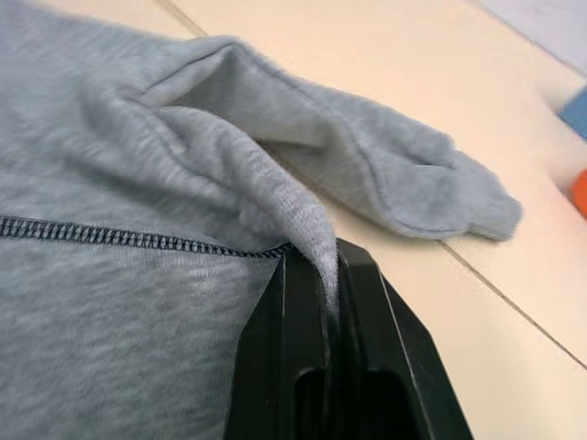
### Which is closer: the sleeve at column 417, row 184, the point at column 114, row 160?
the point at column 114, row 160

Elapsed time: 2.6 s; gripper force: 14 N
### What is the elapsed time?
2.6 s.

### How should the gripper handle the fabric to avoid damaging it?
Grip it gently and lift slowly, without pulling sharply.

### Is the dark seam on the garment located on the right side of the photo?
No, it is on the left side.

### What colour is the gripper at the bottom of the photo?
Black.

